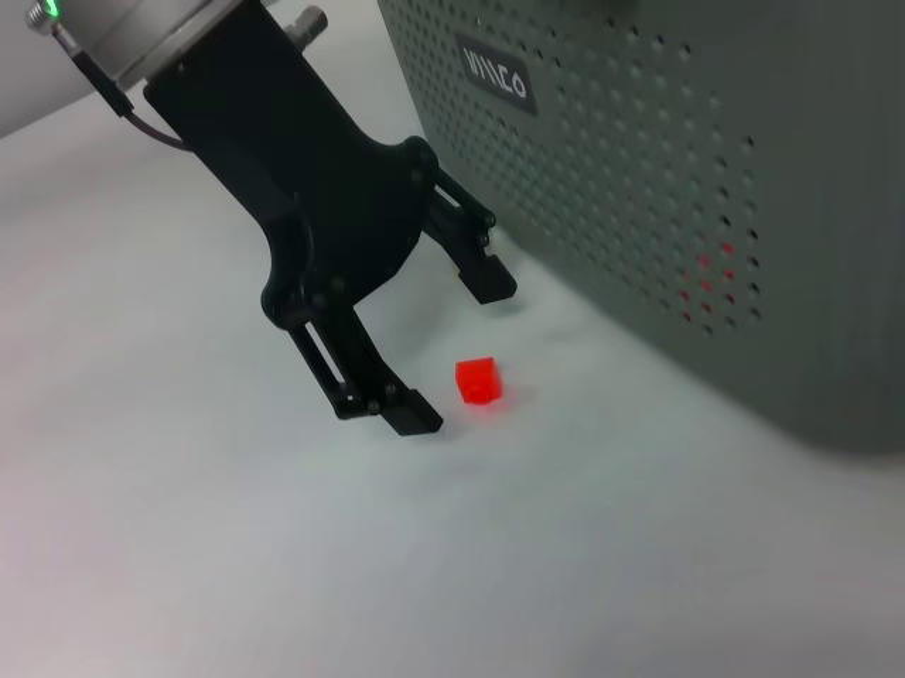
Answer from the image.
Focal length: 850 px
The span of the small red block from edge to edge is 1.9 cm.
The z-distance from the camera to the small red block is 34.3 cm.
